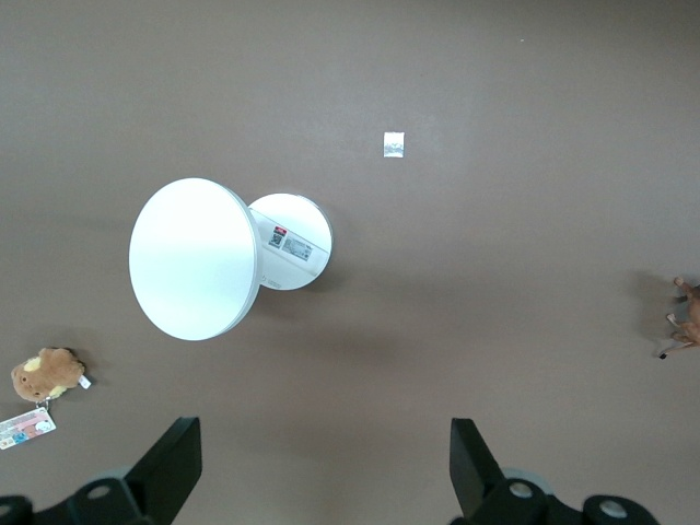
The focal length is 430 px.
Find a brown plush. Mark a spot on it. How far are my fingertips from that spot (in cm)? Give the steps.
Where the fingertips would meet: at (326, 427), depth ≈ 16.4 cm
Brown plush: at (45, 376), depth ≈ 54.5 cm
Forward = object depth - fingertip depth = 54.5 - 16.4 = 38.1 cm
Right of the fingertips ≈ -38.9 cm
Down from the fingertips ≈ 8.0 cm
Straight-line distance = √(forward² + right² + down²) = √(38.1² + (-38.9)² + 8.0²) = 55.0 cm
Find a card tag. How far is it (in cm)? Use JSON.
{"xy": [30, 426], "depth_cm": 58.8}
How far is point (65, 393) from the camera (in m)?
0.583
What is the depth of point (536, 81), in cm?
50.9
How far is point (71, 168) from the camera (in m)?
0.529
